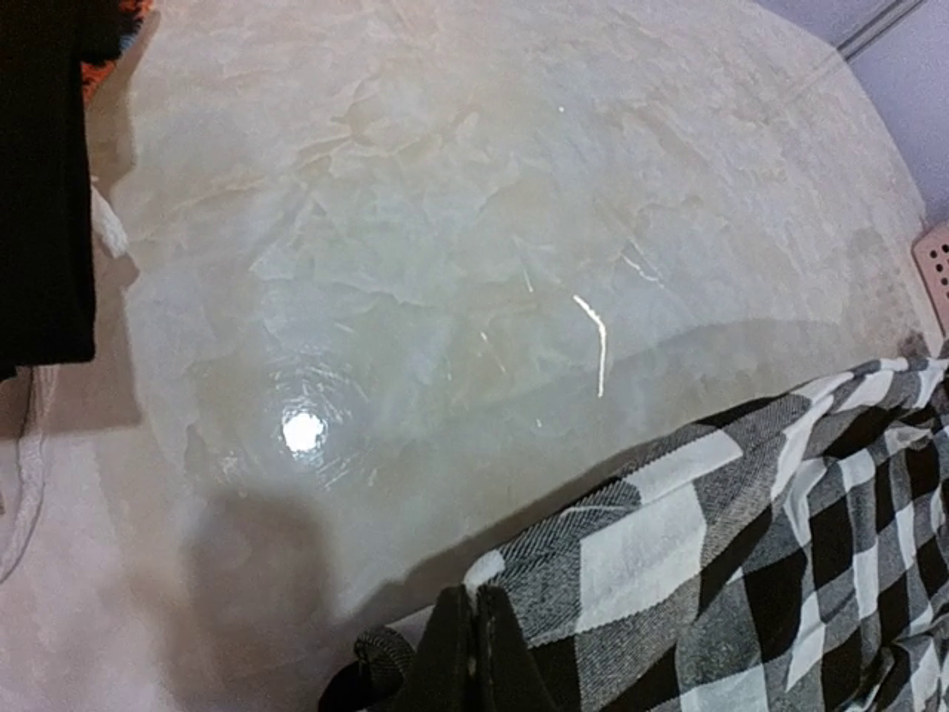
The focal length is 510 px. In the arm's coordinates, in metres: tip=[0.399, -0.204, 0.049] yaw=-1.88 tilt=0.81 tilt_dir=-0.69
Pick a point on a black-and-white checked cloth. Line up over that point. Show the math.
Black-and-white checked cloth: at (756, 567)
Going straight down, the gripper lands at: (472, 609)
Error right in the picture ≈ 0.139 m
Error up in the picture ≈ -0.012 m (measured parallel to the ground, though from here the point appears above the landing spot)
Picture right, in the arm's axes = (cos(yaw), sin(yaw)) = (cos(-1.88), sin(-1.88)) = (-0.304, -0.953)
Picture up, in the arm's axes = (-sin(yaw), cos(yaw)) = (0.953, -0.304)
Move = error right * picture right + error up * picture up = 0.139 * (-0.304, -0.953) + (-0.012) * (0.953, -0.304) = (-0.054, -0.129) m
New position = tip + move = (0.399, -0.204) + (-0.054, -0.129) = (0.345, -0.333) m
Length of the move = sqrt((-0.054)^2 + (-0.129)^2) = 0.140 m
Lined up before the move (within 0.02 m)? 0.140 >= 0.02, so no
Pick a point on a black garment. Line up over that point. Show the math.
Black garment: at (48, 292)
Going straight down, the gripper lands at: (472, 609)
Error right in the picture ≈ -0.090 m
Error up in the picture ≈ 0.054 m
Picture right, in the arm's axes = (cos(yaw), sin(yaw)) = (cos(-1.88), sin(-1.88)) = (-0.304, -0.953)
Picture up, in the arm's axes = (-sin(yaw), cos(yaw)) = (0.953, -0.304)
Move = error right * picture right + error up * picture up = -0.090 * (-0.304, -0.953) + 0.054 * (0.953, -0.304) = (0.079, 0.069) m
New position = tip + move = (0.399, -0.204) + (0.079, 0.069) = (0.478, -0.135) m
Length of the move = sqrt(0.079^2 + 0.069^2) = 0.105 m
Lined up before the move (within 0.02 m)? 0.105 >= 0.02, so no
